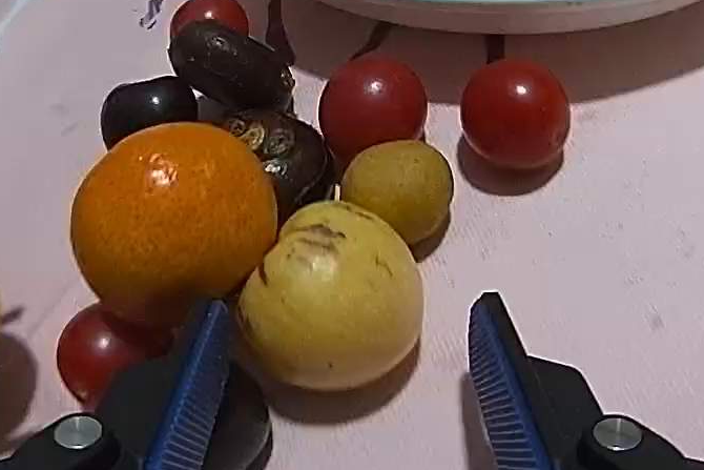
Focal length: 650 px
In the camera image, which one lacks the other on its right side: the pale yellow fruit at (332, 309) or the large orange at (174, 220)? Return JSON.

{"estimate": "the pale yellow fruit"}

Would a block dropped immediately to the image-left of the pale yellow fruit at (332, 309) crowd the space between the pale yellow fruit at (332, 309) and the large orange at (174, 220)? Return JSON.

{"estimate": "yes"}

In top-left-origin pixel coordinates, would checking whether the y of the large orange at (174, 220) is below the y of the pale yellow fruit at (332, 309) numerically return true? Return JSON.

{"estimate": "yes"}

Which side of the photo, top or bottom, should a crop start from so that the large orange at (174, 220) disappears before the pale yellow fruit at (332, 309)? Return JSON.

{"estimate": "top"}

